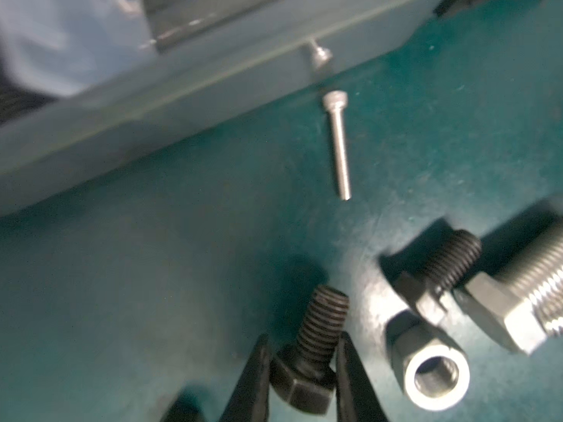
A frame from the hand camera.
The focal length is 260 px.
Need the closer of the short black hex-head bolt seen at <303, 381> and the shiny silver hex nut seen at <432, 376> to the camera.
the short black hex-head bolt
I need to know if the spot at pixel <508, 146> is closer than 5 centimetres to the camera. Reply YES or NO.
NO
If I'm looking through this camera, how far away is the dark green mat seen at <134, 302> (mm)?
108 millimetres
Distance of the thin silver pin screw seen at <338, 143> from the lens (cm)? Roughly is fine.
9 centimetres
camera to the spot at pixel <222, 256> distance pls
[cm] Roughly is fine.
10 centimetres
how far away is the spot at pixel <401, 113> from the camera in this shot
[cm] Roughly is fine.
9 centimetres
